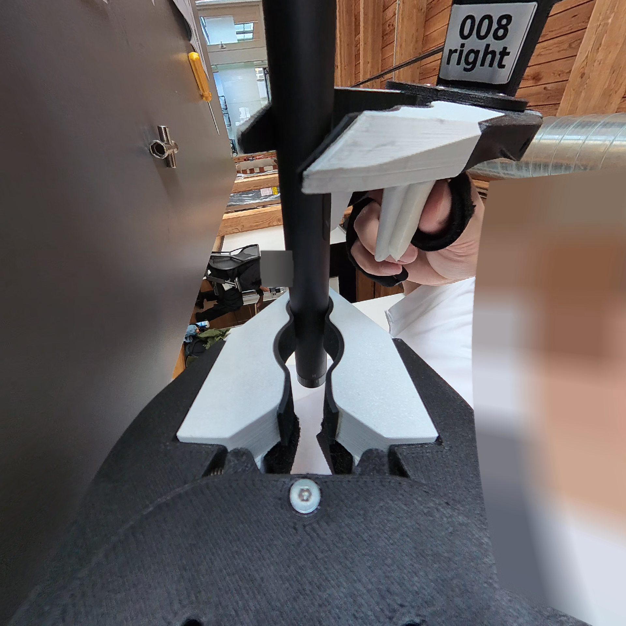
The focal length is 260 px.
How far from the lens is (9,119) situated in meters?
0.076

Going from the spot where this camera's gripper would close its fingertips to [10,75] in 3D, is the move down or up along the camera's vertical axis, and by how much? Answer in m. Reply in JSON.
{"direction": "up", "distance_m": 0.057}

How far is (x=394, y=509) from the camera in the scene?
0.158 ft

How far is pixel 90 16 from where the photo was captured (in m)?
0.132

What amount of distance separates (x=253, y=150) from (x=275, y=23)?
2.6 centimetres

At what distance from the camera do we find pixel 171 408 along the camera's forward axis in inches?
2.81

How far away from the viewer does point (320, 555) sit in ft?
0.141

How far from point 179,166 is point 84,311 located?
0.199 metres

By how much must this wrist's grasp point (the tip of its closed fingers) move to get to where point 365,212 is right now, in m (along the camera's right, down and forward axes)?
(0.035, -0.051, 0.019)

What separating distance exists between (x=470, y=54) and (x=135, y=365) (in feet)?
0.765

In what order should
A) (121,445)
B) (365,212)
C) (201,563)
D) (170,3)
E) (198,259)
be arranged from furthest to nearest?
(170,3) > (198,259) > (365,212) > (121,445) > (201,563)

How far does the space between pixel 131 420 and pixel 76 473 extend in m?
0.027

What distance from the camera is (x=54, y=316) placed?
3.04 inches

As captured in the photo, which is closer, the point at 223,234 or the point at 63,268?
the point at 63,268

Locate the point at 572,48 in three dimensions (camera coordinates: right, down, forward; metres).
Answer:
(1.785, -1.819, 1.805)

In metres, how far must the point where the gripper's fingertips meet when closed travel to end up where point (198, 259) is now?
0.131

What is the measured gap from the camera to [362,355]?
8.8 cm

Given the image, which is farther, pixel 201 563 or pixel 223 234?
pixel 223 234

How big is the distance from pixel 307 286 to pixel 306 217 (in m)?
0.026

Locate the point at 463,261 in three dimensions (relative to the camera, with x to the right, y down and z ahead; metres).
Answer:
(0.095, -0.032, 0.165)

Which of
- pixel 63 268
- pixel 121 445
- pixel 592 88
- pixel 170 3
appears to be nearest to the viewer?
pixel 121 445

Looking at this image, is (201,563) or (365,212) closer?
(201,563)

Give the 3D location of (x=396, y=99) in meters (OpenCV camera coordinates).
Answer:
(0.039, -0.099, 0.122)

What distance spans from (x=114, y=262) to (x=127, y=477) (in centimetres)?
9.0

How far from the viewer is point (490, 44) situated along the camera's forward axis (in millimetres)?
138

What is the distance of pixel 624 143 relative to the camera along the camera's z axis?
1176 mm

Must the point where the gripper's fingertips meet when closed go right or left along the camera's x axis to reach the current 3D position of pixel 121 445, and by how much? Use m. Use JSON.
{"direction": "left", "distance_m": 0.045}
